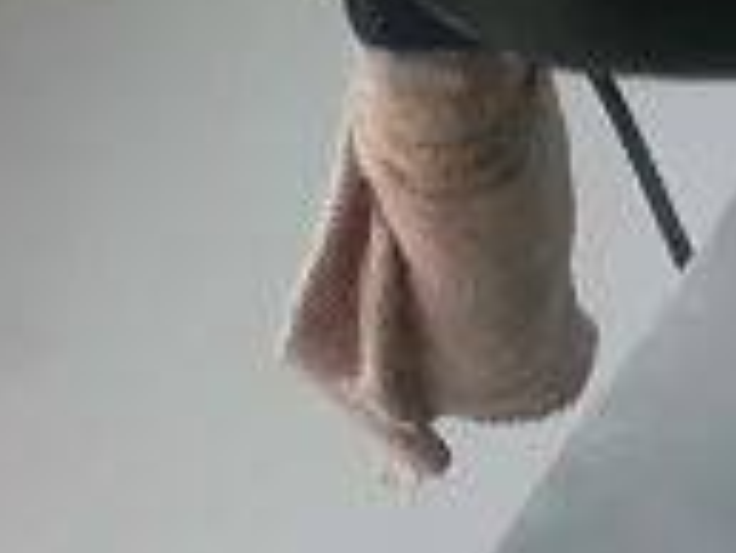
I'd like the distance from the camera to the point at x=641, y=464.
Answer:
27.2 centimeters
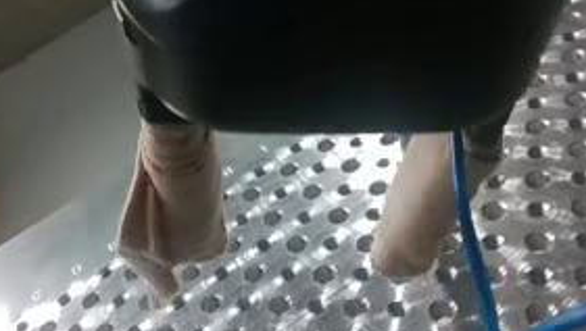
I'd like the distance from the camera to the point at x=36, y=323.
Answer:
25.5 centimeters
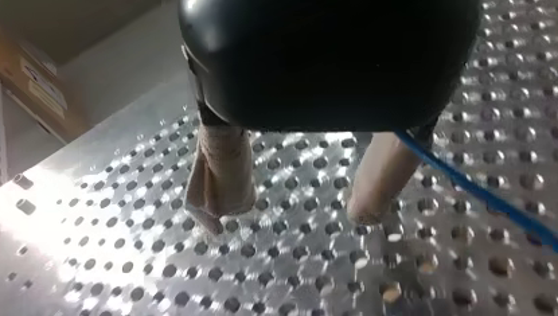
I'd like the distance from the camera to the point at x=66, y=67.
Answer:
206.8 centimeters
